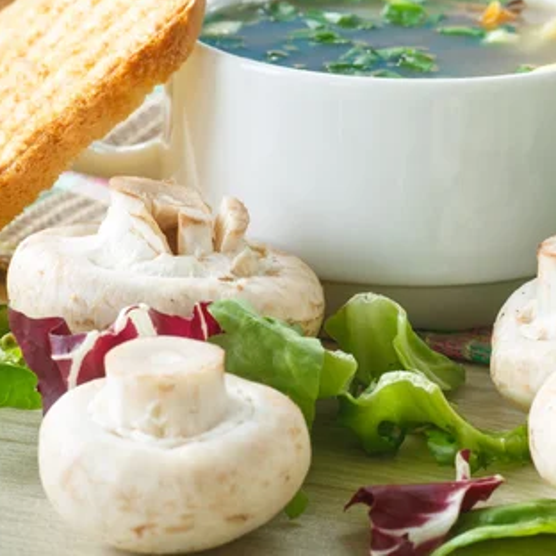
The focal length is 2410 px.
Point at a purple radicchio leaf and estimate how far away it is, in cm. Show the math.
Pixel: (93, 348)
Opposite edges: (25, 360), (212, 316)
Size in pixels = sqrt((212 - 25)^2 + (360 - 316)^2) = 192 px
Actual size ≈ 3.7 cm
Depth = focal length * actual size / size in pixels = 2410 * 3.7 / 192 = 46.4 cm
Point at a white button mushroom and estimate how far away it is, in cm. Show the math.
Pixel: (157, 264)
Opposite edges: (11, 261), (318, 278)
Size in pixels = sqrt((318 - 11)^2 + (278 - 261)^2) = 307 px
Actual size ≈ 6.2 cm
Depth = focal length * actual size / size in pixels = 2410 * 6.2 / 307 = 48.7 cm
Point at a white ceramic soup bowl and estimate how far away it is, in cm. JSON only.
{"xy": [433, 143], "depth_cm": 50.9}
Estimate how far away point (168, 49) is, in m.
0.514
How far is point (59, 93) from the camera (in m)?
0.524
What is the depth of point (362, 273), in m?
0.518
